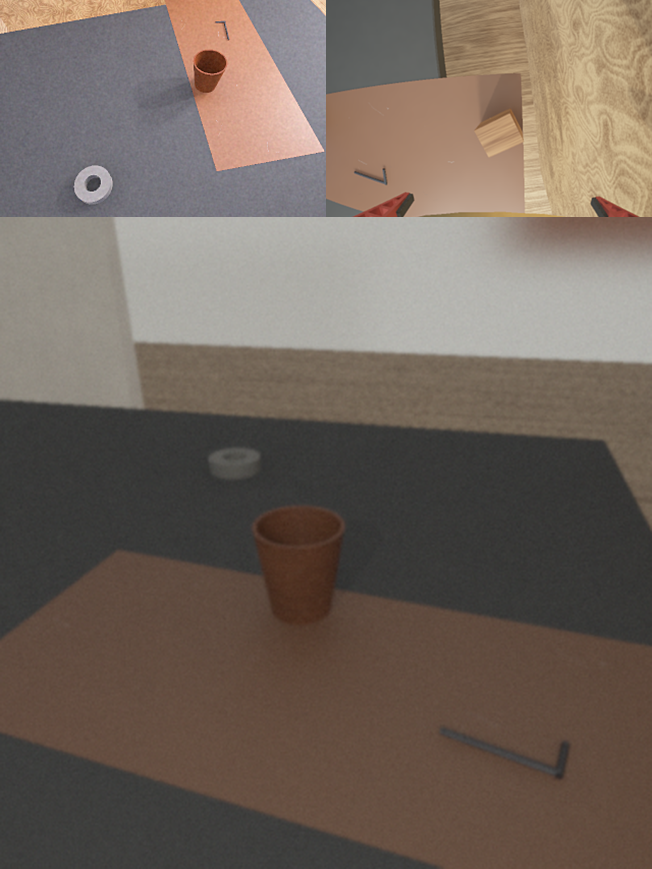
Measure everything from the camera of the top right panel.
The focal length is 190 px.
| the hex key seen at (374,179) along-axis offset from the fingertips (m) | 0.16 |
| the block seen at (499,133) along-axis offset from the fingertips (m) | 0.11 |
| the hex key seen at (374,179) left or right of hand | left |
